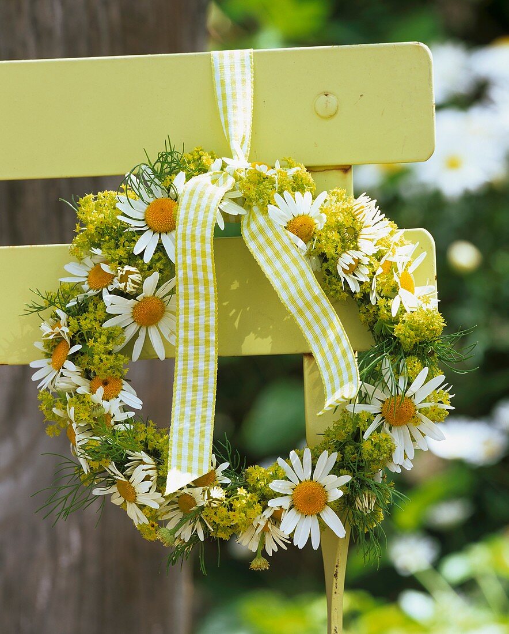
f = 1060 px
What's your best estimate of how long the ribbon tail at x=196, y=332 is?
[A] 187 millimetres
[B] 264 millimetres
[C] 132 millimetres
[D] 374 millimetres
A
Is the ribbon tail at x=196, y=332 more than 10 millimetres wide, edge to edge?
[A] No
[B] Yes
B
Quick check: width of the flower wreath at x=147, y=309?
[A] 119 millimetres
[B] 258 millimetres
B
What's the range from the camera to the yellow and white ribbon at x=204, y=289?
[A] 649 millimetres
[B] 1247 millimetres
A
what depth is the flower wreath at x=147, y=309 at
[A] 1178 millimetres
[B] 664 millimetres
B
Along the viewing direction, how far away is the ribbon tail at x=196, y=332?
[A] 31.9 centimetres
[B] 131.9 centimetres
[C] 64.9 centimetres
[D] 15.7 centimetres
C
